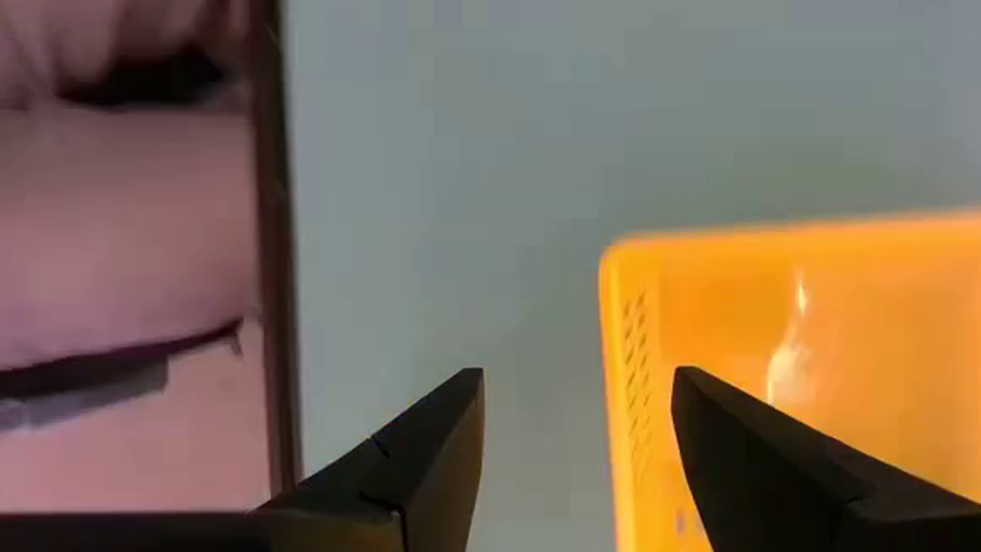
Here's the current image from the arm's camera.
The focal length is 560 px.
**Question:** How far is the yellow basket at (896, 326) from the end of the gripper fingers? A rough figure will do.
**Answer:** 138 mm

